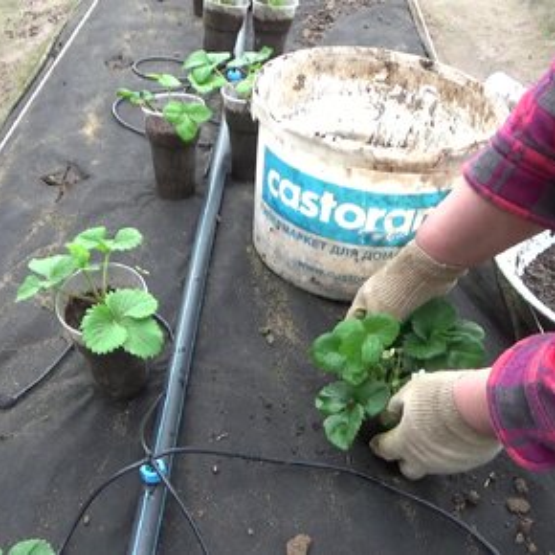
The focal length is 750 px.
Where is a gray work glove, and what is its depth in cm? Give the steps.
Pixel: (433, 429)
Edge pixels: (397, 393), (469, 467)
Apparent span = √((469 − 397)² + (467 − 393)²) = 103 px
Real span ≈ 10.1 cm
Depth = focal length × real span ÷ apparent span = 750 × 10.1 ÷ 103 = 73.5 cm
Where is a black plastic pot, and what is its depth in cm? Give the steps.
Pixel: (115, 362)
Edge pixels: (81, 272), (123, 399)
Apparent span = √((123 − 81)² + (399 − 272)²) = 134 px
Real span ≈ 15.7 cm
Depth = focal length × real span ÷ apparent span = 750 × 15.7 ÷ 134 = 87.9 cm
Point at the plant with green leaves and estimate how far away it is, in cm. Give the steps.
Pixel: (387, 360)
Edge pixels: (314, 400), (467, 320)
Apparent span = √((467 − 314)² + (400 − 320)²) = 173 px
Real span ≈ 18.2 cm
Depth = focal length × real span ÷ apparent span = 750 × 18.2 ÷ 173 = 78.9 cm
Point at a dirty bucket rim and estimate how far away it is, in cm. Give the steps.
Pixel: (366, 148)
Edge pixels: (255, 87), (494, 131)
Apparent span = √((494 − 255)² + (131 − 87)²) = 243 px
Real span ≈ 27.0 cm
Depth = focal length × real span ÷ apparent span = 750 × 27.0 ÷ 243 = 83.3 cm
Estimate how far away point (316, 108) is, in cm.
106.5
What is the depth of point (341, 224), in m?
0.909
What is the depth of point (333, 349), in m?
0.775
